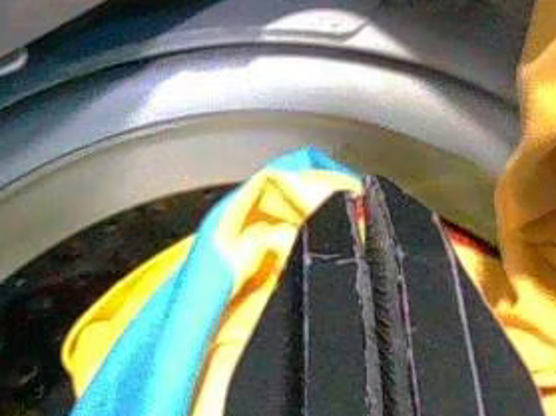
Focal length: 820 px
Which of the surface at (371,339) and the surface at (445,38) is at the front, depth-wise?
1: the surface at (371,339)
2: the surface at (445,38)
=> 1
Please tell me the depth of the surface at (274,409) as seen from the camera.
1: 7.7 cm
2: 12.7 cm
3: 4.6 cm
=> 1
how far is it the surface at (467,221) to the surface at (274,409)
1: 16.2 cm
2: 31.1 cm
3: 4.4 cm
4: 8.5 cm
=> 2
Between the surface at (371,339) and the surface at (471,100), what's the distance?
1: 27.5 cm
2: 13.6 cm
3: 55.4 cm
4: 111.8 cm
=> 1
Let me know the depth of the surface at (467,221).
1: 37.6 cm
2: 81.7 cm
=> 1
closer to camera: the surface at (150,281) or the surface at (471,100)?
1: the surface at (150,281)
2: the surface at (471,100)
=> 2
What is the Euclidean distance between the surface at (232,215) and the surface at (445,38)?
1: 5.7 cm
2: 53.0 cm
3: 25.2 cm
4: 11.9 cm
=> 4
